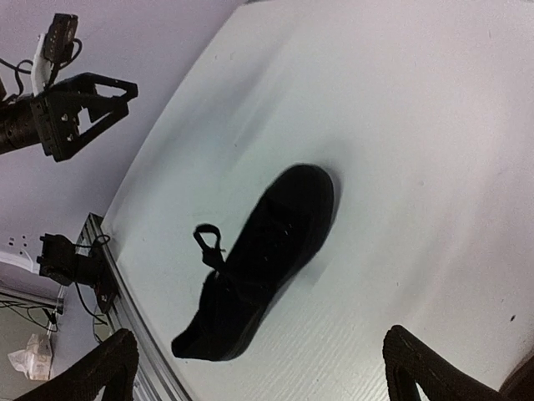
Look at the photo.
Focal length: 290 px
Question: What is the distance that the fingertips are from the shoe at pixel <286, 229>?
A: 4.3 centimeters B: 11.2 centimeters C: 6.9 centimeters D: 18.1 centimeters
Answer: D: 18.1 centimeters

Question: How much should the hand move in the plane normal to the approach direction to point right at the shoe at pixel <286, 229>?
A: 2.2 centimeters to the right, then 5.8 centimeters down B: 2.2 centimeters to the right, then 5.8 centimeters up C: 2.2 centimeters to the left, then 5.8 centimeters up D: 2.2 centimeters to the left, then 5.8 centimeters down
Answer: A: 2.2 centimeters to the right, then 5.8 centimeters down

